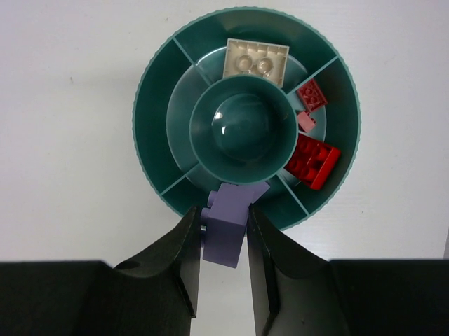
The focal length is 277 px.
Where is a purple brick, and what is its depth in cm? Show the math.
Position in the image: (226, 227)
Edge pixels: (210, 261), (240, 185)
Size in pixels = √((240 − 210)² + (261 − 185)²) = 82 px
Physical size ≈ 4.3 cm
Depth = focal length × physical size ÷ size in pixels = 277 × 4.3 ÷ 82 = 14.5 cm
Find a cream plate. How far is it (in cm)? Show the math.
Position in the image: (256, 61)
Edge pixels: (225, 56), (285, 67)
Size in pixels = √((285 − 225)² + (67 − 56)²) = 61 px
Physical size ≈ 4.8 cm
Depth = focal length × physical size ÷ size in pixels = 277 × 4.8 ÷ 61 = 21.8 cm
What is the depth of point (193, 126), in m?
0.17
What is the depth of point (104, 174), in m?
0.29
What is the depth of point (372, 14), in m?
0.25
